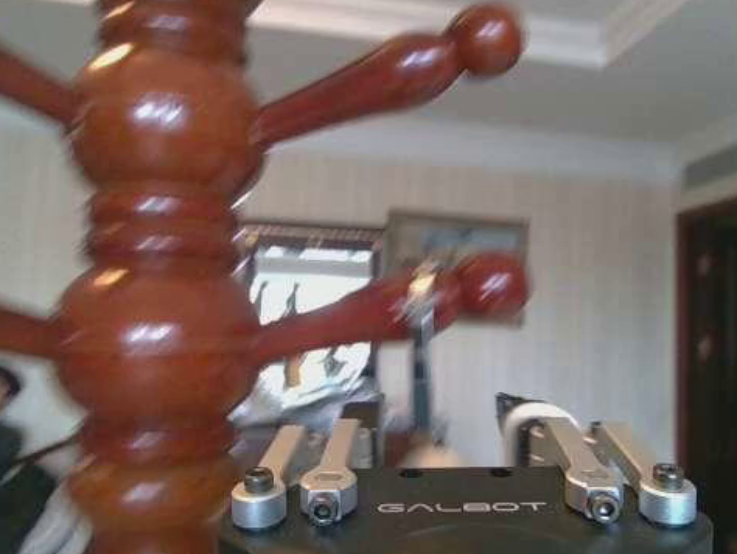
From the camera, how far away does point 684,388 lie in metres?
3.430

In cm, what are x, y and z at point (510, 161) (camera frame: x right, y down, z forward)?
(82.8, -67.2, 349.9)

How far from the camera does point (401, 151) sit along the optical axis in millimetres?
3411

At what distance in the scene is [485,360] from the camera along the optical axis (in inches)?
133.73

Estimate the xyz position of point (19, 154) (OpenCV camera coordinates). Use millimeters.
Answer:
(-1722, -605, 3134)

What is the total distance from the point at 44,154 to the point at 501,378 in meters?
2.652

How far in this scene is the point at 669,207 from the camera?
3619mm

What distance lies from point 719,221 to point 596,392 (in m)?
1.183

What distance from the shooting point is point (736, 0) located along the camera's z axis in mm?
2005

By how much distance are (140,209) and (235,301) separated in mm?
50

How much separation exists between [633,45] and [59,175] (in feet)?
9.000

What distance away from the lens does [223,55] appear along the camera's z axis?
0.824 feet

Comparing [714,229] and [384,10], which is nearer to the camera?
[384,10]

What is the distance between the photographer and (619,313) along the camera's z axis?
352.5cm

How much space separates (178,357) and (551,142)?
11.815 feet

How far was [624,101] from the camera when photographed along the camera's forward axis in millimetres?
2964

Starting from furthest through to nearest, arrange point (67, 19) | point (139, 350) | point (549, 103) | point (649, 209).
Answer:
1. point (649, 209)
2. point (549, 103)
3. point (67, 19)
4. point (139, 350)

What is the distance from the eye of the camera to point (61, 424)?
3.079 meters

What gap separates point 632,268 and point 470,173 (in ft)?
3.718

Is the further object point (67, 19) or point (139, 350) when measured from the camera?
point (67, 19)

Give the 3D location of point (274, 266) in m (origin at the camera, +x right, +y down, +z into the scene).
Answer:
(-0.485, -0.053, 3.242)

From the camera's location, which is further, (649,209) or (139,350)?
(649,209)

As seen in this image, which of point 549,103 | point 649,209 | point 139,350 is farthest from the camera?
point 649,209
